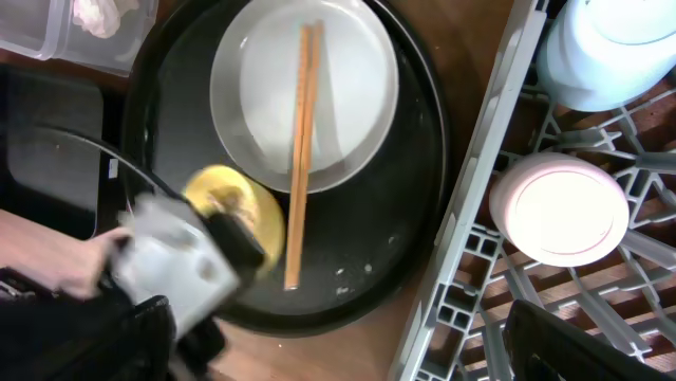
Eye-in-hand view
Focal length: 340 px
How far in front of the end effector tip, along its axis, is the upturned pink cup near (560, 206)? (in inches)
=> 3.5 in forward.
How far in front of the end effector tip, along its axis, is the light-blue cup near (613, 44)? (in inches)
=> 4.3 in forward.
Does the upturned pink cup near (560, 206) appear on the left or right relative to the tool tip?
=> Should be right.
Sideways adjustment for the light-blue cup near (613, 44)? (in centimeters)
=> 13.4 cm to the right, more or less.
